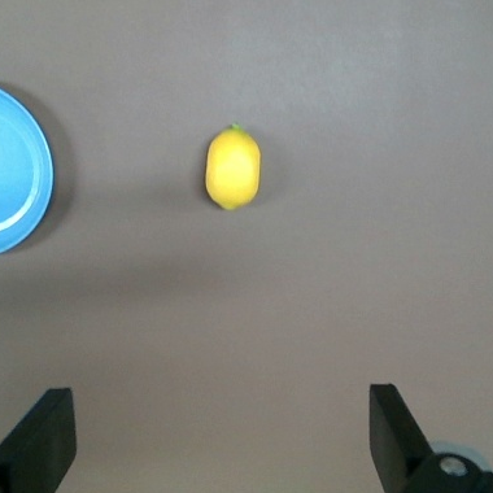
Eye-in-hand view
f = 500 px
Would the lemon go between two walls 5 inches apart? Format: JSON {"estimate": true}
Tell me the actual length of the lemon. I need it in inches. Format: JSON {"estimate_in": 3.6}
